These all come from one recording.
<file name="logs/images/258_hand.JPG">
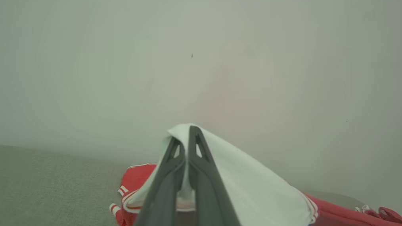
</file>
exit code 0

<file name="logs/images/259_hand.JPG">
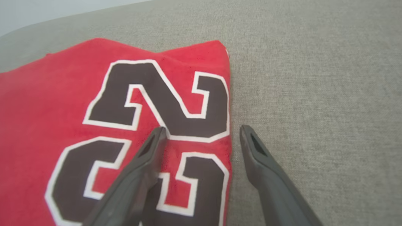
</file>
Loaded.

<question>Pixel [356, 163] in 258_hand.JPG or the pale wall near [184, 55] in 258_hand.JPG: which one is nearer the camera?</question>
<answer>the pale wall near [184, 55] in 258_hand.JPG</answer>
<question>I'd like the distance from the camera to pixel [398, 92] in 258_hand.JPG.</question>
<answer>0.698 m</answer>
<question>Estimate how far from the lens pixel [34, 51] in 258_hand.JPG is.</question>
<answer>0.418 m</answer>
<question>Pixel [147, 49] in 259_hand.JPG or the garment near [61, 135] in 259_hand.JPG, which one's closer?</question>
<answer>the garment near [61, 135] in 259_hand.JPG</answer>
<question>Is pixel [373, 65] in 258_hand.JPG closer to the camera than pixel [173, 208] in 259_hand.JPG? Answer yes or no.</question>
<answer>no</answer>
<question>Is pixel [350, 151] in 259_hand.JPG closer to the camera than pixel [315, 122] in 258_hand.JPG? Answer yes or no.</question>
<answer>yes</answer>
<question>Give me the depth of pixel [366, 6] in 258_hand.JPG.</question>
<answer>0.561 m</answer>
